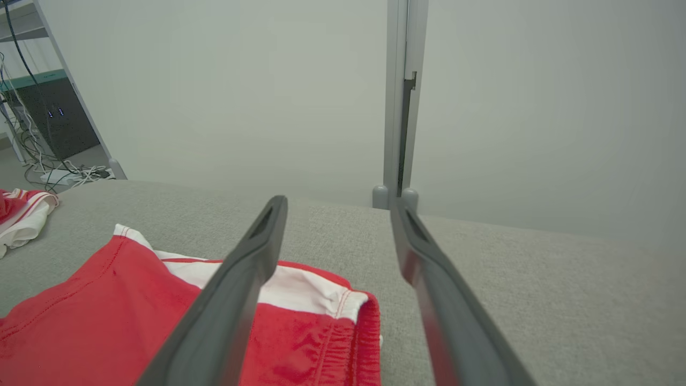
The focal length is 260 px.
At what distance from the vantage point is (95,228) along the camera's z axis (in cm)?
34.7

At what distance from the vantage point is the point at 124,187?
472mm

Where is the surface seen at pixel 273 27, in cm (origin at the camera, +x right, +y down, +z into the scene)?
(-13.8, -32.9, 52.1)

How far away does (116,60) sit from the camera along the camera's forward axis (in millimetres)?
682

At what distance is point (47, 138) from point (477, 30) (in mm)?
2213

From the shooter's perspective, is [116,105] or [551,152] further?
[116,105]

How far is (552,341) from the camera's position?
190 millimetres

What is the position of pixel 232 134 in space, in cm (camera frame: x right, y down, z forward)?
(-28.7, -14.8, 69.0)

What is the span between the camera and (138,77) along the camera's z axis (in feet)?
2.26

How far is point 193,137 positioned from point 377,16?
0.58m

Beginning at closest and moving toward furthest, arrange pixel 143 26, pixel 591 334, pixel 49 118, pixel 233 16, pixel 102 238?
pixel 591 334 → pixel 102 238 → pixel 233 16 → pixel 143 26 → pixel 49 118

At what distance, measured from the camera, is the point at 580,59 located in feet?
1.30

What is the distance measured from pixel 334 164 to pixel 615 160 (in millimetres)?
547

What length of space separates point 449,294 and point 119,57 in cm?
95.1

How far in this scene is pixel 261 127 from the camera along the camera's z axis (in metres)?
0.65

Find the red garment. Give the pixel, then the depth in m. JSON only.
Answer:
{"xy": [134, 315], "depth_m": 0.200}

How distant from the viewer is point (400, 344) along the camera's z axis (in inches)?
7.62
